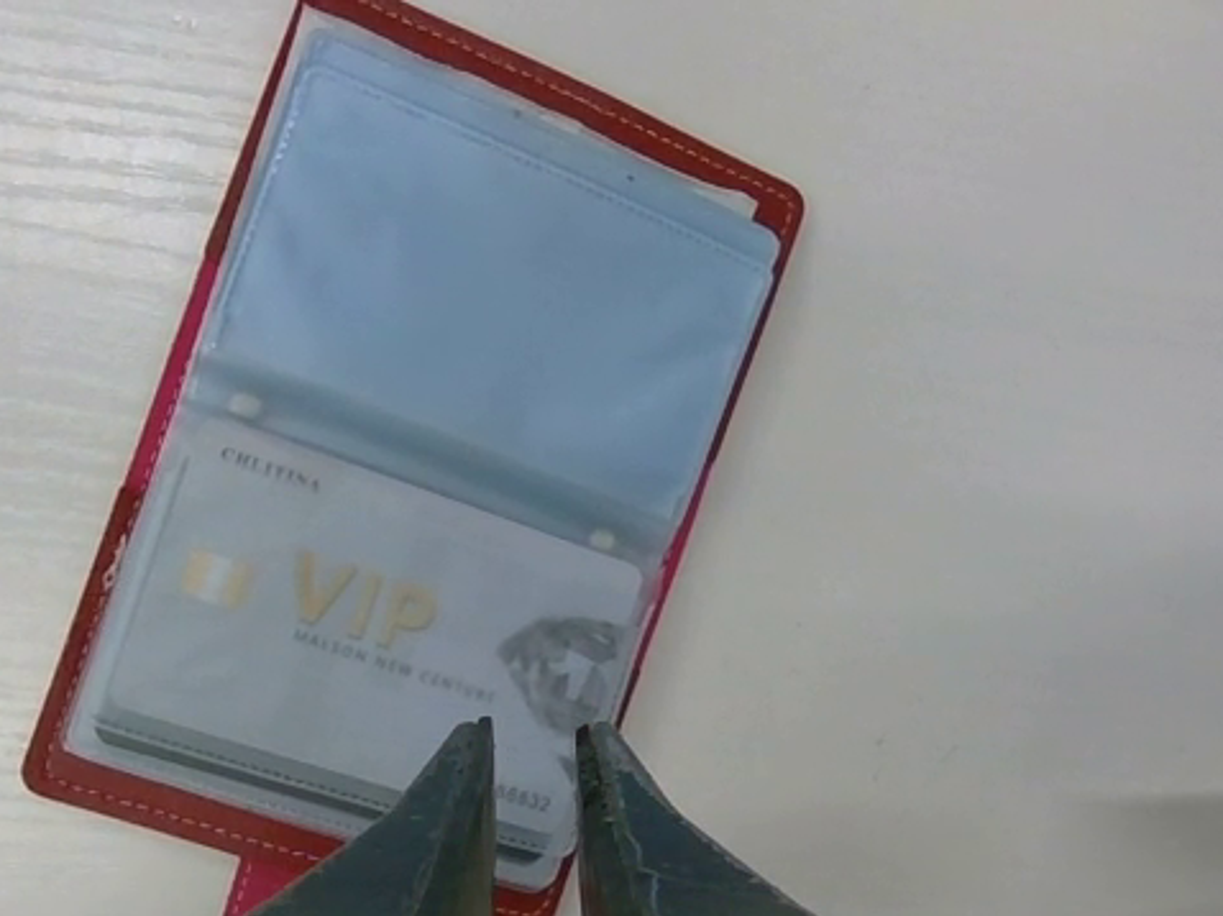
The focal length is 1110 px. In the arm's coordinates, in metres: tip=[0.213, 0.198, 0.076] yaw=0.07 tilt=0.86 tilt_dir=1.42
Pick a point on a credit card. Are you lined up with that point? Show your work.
Credit card: pixel (344, 615)
Spot straight below the gripper: (460, 690)
Error right in the picture ~ -0.022 m
Error up in the picture ~ 0.014 m
Picture right, in the arm's axes = (cos(yaw), sin(yaw)) = (cos(0.07), sin(0.07)) = (0.998, 0.070)
Picture up, in the arm's axes = (-sin(yaw), cos(yaw)) = (-0.070, 0.998)
Move = error right * picture right + error up * picture up = -0.022 * (0.998, 0.070) + 0.014 * (-0.070, 0.998) = (-0.023, 0.012) m
Goal = tip + move = (0.213, 0.198) + (-0.023, 0.012) = (0.190, 0.210) m
Distance to move = sqrt((-0.023)**2 + 0.012**2) = 0.026 m
Lined up (within 0.02 m)? 0.026 >= 0.02, so no
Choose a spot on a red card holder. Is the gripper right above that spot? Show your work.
Red card holder: pixel (275, 845)
Spot straight below the gripper: (460, 690)
Error right in the picture ~ -0.034 m
Error up in the picture ~ -0.029 m
Picture right, in the arm's axes = (cos(yaw), sin(yaw)) = (cos(0.07), sin(0.07)) = (0.998, 0.070)
Picture up, in the arm's axes = (-sin(yaw), cos(yaw)) = (-0.070, 0.998)
Move = error right * picture right + error up * picture up = -0.034 * (0.998, 0.070) + (-0.029) * (-0.070, 0.998) = (-0.032, -0.031) m
Goal = tip + move = (0.213, 0.198) + (-0.032, -0.031) = (0.181, 0.167) m
Distance to move = sqrt((-0.032)**2 + (-0.031)**2) = 0.045 m
Lined up (within 0.02 m)? 0.045 >= 0.02, so no
